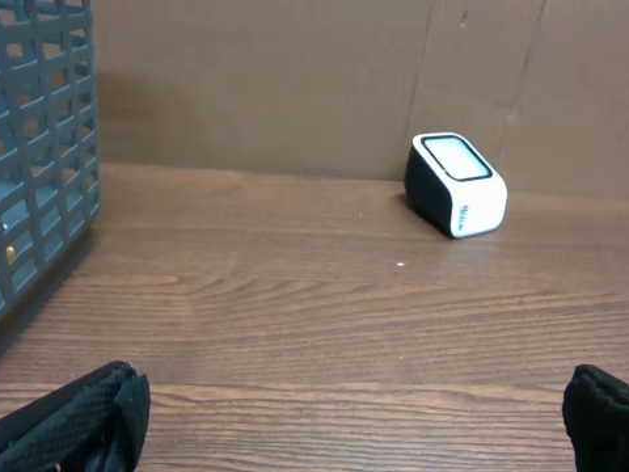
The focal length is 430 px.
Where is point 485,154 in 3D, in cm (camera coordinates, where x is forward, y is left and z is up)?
(61.8, -25.5, 12.2)

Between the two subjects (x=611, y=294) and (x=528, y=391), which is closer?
(x=528, y=391)

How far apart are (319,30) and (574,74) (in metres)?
0.354

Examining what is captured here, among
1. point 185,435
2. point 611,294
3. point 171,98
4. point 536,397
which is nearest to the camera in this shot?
point 185,435

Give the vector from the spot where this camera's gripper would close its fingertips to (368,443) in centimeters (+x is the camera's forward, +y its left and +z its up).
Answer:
(17.0, -2.9, -9.7)

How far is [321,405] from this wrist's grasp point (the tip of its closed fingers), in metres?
0.208

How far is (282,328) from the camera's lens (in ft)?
1.144

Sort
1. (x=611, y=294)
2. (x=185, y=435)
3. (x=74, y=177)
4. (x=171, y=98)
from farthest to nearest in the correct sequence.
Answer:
1. (x=171, y=98)
2. (x=611, y=294)
3. (x=74, y=177)
4. (x=185, y=435)

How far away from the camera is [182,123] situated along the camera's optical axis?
1.966 ft

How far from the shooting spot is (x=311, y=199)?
0.558 meters

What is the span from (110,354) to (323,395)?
0.511 feet

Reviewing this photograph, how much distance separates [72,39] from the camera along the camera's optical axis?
1.092ft

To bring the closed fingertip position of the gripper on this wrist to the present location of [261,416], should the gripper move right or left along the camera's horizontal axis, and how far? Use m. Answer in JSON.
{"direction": "left", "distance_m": 0.040}

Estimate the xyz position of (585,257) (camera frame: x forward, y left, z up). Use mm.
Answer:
(483, -322, -26)

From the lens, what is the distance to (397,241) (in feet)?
1.576

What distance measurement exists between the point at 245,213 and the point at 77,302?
207 mm

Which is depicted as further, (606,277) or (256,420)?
(606,277)

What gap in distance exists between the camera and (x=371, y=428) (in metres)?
0.274

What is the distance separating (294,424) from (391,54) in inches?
18.37

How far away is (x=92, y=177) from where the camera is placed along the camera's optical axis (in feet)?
1.347

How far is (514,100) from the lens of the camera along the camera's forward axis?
57.8 cm

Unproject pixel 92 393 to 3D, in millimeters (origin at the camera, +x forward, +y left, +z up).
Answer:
(81, 41, -29)

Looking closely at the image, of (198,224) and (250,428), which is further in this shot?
(198,224)

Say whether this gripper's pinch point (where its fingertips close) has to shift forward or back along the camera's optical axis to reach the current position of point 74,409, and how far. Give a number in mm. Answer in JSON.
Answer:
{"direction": "back", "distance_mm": 19}

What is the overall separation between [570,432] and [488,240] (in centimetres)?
44.0

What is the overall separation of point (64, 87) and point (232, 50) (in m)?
0.273

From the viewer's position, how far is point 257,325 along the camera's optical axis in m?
0.350
